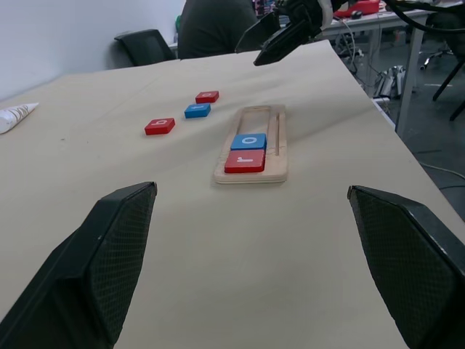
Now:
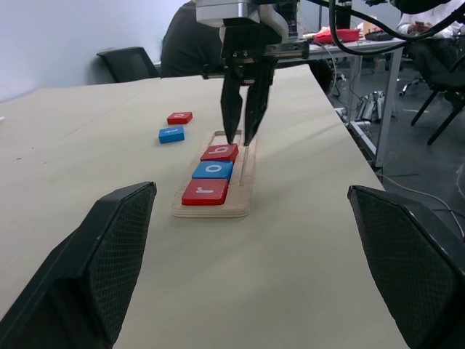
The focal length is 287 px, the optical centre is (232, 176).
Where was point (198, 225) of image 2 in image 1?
[241, 190]
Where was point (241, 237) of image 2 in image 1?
[282, 199]
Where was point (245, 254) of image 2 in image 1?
[289, 213]
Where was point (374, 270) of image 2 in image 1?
on the gripper
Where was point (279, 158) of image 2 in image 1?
[310, 130]
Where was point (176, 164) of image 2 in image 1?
[211, 139]
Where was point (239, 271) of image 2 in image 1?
[285, 227]
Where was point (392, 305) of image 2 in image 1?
on the gripper
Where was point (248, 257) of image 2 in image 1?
[291, 215]
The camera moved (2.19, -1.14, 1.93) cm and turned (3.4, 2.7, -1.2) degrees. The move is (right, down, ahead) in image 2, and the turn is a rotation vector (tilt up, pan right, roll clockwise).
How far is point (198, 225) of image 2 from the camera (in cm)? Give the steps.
In image 1: (241, 190)
Lens distortion: small
Without the rotation = (241, 190) rotated by (-3.4, -2.7, 1.2) degrees = (227, 207)
Parallax in x = 227 − 198 = 29 px
Pixels from centre = 227 − 232 = -5 px
Depth = (focal length × move right − pixels from centre × move ahead) ÷ parallax = (287 × 2.19 − (-5) × 1.93) ÷ 29 = (628.53 − (-9.65)) ÷ 29 = 638.18 ÷ 29 = 22.0 cm
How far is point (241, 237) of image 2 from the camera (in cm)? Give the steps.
In image 1: (282, 199)
Lens distortion: small
Without the rotation = (282, 199) rotated by (-3.4, -2.7, 1.2) degrees = (268, 217)
Parallax in x = 268 − 241 = 27 px
Pixels from centre = 268 − 232 = 36 px
Depth = (focal length × move right − pixels from centre × move ahead) ÷ parallax = (287 × 2.19 − 36 × 1.93) ÷ 27 = (628.53 − 69.48) ÷ 27 = 559.05 ÷ 27 = 20.7 cm
